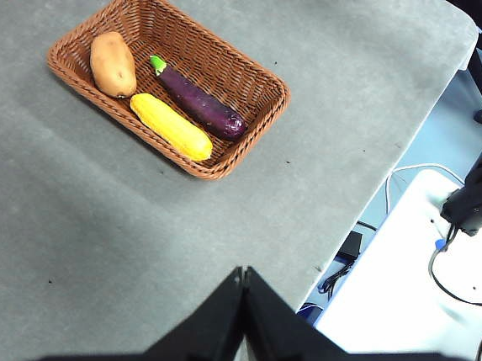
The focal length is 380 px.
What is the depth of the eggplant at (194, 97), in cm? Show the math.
True size: about 3.8 cm
Edges: (185, 111), (201, 89)
Apparent size = sqrt((201 - 185)^2 + (111 - 89)^2) = 27 px
Depth = focal length * true size / apparent size = 380 * 3.8 / 27 = 53.5 cm
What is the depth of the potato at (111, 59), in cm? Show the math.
True size: about 9.1 cm
Edges: (108, 32), (116, 97)
Apparent size = sqrt((116 - 108)^2 + (97 - 32)^2) = 65 px
Depth = focal length * true size / apparent size = 380 * 9.1 / 65 = 53.2 cm
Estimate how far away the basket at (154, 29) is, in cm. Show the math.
True size: about 28.9 cm
Edges: (87, 20), (256, 141)
Apparent size = sqrt((256 - 87)^2 + (141 - 20)^2) = 208 px
Depth = focal length * true size / apparent size = 380 * 28.9 / 208 = 52.8 cm
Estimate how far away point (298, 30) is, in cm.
67.1
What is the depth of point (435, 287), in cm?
51.6
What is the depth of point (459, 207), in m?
0.53
